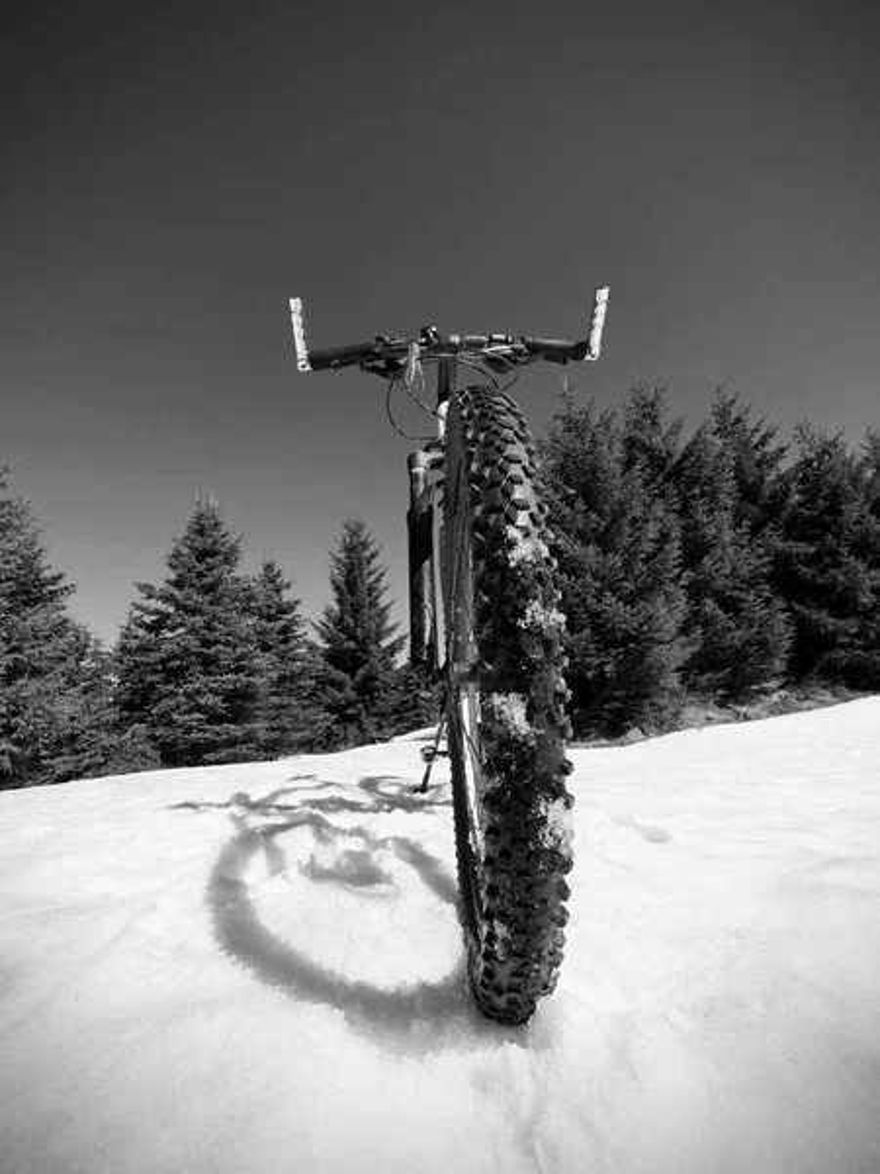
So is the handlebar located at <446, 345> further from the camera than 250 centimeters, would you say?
No.

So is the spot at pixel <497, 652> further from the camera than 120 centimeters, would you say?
No.

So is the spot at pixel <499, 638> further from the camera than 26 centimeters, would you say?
Yes.

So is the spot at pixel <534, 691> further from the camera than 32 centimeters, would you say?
Yes.

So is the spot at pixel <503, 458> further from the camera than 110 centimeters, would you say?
No.

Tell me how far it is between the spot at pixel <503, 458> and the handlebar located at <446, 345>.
56.6 centimeters.

